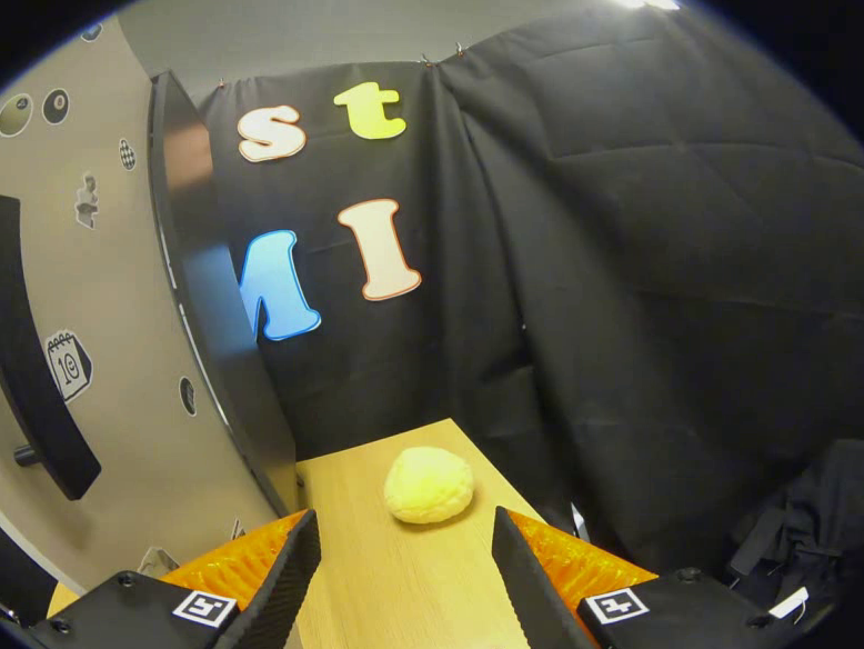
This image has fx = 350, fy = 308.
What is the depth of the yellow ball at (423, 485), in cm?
61.0
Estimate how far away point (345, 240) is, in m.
0.787
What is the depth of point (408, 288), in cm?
88.8
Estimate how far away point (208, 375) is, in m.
0.352
